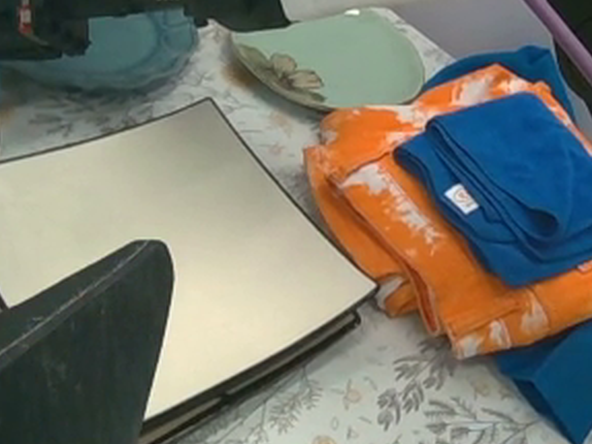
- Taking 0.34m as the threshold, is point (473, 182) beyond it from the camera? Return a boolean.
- True
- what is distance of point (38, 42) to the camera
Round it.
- 0.58m
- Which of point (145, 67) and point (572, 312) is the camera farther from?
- Point (145, 67)
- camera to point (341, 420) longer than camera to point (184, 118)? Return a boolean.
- False
